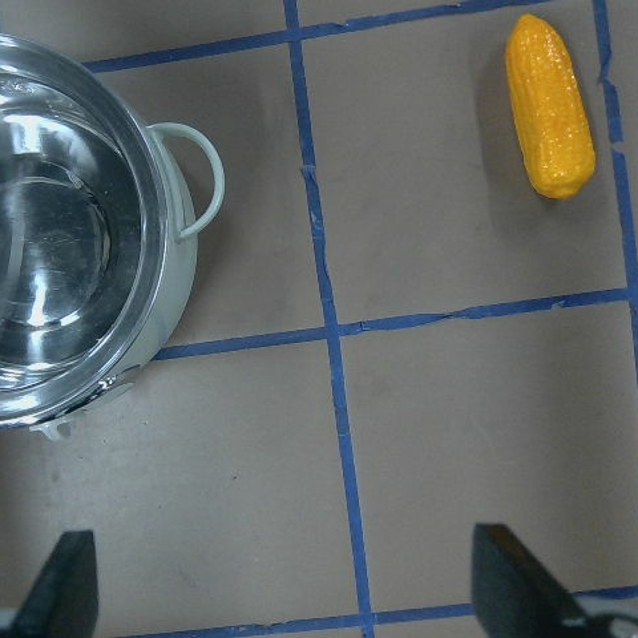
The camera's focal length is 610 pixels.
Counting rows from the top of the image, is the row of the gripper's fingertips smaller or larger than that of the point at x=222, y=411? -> Larger.
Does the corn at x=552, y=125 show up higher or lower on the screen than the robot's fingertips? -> Higher.
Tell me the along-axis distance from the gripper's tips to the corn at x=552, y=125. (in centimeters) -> About 29.6 cm.
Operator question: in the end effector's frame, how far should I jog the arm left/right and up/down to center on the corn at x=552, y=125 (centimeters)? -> Right 21.5 cm; up 17.1 cm.
